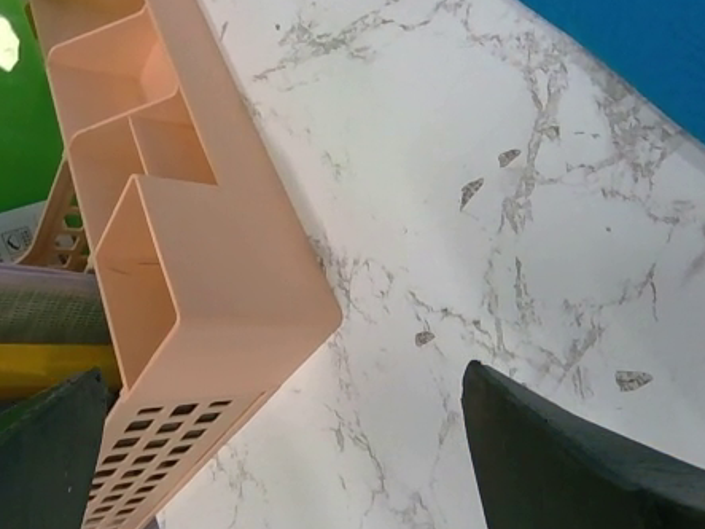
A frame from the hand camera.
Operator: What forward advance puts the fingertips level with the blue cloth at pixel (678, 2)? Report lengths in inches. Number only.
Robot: 4.0
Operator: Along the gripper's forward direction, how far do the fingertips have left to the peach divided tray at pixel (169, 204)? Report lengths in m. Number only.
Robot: 0.135
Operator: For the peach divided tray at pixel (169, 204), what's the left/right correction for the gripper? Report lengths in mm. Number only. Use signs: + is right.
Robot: -52
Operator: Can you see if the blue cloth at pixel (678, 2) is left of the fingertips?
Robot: no
